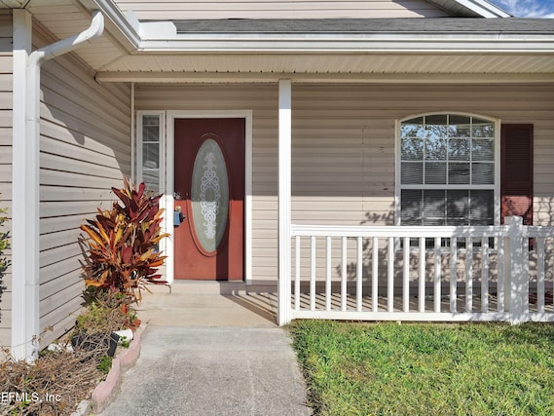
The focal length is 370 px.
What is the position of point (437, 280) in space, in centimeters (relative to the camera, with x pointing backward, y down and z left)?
(-352, 68, -152)

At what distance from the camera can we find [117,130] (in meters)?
4.07

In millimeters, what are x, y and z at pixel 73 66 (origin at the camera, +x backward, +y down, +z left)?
(-3108, -1221, 1762)

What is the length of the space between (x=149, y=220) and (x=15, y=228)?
1.19 meters

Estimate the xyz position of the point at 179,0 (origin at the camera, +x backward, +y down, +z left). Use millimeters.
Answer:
(-4613, -2636, 1240)

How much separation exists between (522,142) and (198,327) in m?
4.37

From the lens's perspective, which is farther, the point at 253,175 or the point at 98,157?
the point at 253,175

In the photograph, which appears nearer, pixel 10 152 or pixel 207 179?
pixel 10 152

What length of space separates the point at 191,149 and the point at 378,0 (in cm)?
301

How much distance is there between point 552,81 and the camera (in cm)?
386

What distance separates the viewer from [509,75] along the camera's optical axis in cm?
380

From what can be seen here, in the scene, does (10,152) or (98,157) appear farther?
(98,157)

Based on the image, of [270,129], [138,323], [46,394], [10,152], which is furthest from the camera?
[270,129]

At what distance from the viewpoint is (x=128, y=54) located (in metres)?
3.17

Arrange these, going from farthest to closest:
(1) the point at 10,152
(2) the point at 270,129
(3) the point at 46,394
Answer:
1. (2) the point at 270,129
2. (1) the point at 10,152
3. (3) the point at 46,394

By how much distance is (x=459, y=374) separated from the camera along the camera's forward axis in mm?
2569

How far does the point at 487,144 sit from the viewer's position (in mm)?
4614

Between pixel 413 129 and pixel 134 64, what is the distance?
3.29 m

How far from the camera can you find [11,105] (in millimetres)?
2470

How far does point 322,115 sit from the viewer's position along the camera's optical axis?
458 centimetres

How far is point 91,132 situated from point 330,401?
120 inches

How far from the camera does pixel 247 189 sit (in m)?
4.56

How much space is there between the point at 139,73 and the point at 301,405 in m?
3.29
